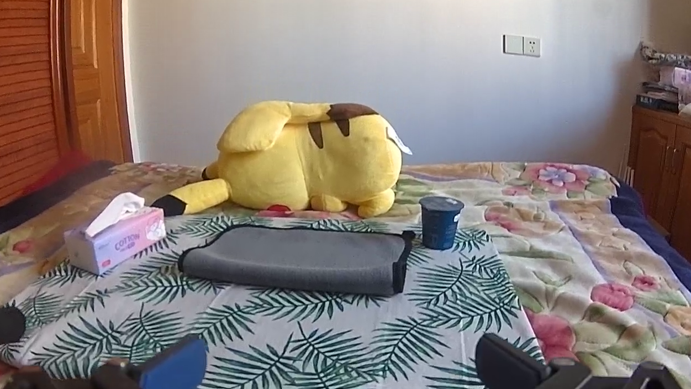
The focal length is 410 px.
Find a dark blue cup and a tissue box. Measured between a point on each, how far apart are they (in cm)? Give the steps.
Dark blue cup: at (440, 211), depth ≈ 57.3 cm
Tissue box: at (96, 254), depth ≈ 50.5 cm
Difference across the image ≈ 49.2 cm
Depth difference = 57.3 − 50.5 = 6.8 cm
Straight-line distance = √(difference across the image² + depth difference²) = √(49.2² + 6.8²) = 49.7 cm
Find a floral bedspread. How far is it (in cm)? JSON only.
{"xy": [603, 301], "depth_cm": 47.6}
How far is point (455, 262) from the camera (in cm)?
56.2
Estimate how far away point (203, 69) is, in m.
1.754
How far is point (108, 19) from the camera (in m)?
1.560
